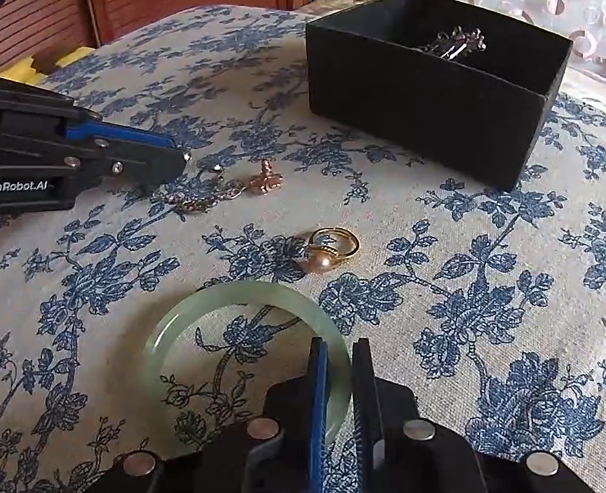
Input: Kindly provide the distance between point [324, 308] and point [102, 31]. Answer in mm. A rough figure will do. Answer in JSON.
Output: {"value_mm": 962}
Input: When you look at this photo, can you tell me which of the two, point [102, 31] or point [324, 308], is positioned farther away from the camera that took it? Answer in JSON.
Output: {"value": "point [102, 31]"}
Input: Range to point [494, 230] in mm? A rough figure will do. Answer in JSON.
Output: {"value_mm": 163}
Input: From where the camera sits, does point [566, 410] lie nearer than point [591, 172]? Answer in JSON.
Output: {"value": true}
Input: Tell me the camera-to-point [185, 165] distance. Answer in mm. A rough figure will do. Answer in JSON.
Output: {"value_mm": 193}
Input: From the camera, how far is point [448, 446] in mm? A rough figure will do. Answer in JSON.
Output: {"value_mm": 70}
